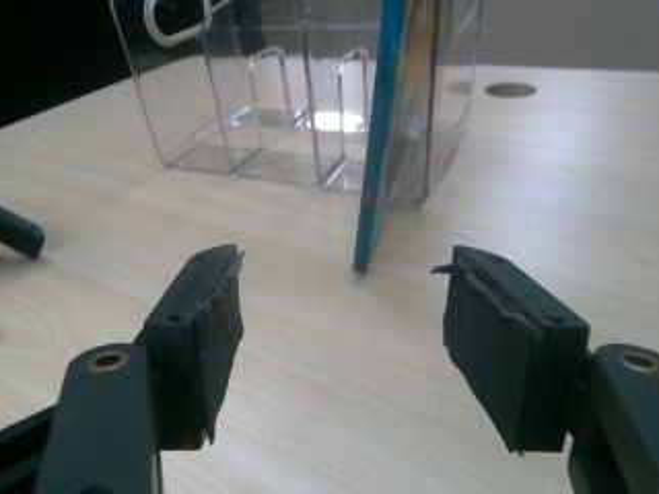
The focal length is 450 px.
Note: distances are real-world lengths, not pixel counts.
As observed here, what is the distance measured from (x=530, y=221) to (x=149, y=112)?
30.4cm

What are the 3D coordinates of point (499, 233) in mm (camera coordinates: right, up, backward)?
(104, 8, -282)

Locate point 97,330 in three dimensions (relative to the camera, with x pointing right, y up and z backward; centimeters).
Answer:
(-12.9, -4.6, -24.0)

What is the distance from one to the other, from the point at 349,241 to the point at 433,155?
0.085 meters

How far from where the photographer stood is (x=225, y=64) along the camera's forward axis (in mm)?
334

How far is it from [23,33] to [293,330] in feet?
4.613

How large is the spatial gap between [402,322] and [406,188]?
0.376ft

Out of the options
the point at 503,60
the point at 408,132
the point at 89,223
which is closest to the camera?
the point at 408,132

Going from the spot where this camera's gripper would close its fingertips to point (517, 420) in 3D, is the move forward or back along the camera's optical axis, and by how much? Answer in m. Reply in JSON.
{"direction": "back", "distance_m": 0.037}

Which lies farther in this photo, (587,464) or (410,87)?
(410,87)

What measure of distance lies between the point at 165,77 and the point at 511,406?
38.0 centimetres

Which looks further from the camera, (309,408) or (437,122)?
(437,122)

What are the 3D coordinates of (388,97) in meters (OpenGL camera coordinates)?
(0.025, 0.064, -0.193)

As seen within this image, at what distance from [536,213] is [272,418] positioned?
21.2 centimetres

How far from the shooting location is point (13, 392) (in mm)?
209

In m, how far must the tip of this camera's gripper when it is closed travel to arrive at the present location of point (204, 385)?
0.048

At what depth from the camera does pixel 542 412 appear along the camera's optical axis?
0.245 feet

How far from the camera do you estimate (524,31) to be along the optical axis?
1.447 m

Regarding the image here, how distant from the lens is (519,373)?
7.5 centimetres

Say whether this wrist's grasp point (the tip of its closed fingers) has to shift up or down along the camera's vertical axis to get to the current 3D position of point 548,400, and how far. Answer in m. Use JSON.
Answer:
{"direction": "down", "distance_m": 0.018}

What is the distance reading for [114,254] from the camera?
0.298 m

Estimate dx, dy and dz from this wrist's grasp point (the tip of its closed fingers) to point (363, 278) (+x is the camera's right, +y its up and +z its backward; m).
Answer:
(0.017, -0.012, -0.145)

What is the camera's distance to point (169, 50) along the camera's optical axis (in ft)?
1.209

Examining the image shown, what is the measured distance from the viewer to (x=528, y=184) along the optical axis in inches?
12.84

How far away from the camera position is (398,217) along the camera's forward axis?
0.998 feet

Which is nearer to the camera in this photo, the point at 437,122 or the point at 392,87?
the point at 392,87

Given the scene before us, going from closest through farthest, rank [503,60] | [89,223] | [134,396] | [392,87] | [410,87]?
[134,396] → [392,87] → [410,87] → [89,223] → [503,60]
